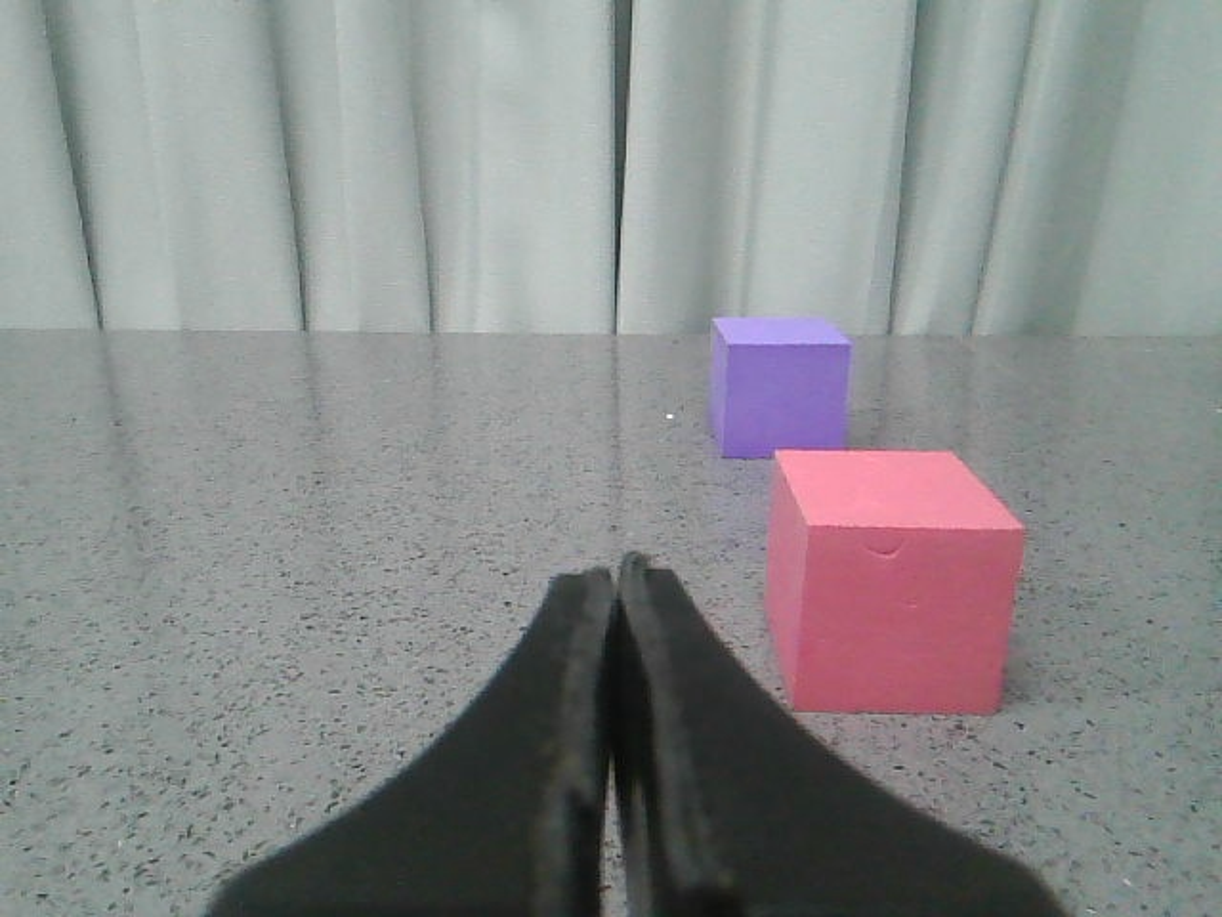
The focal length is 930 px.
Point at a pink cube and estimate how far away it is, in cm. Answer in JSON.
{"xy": [892, 549], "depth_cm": 25.7}
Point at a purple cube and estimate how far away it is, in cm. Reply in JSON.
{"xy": [778, 381], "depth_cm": 45.7}
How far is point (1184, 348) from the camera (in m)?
0.684
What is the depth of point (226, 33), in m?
0.644
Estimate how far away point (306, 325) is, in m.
0.729
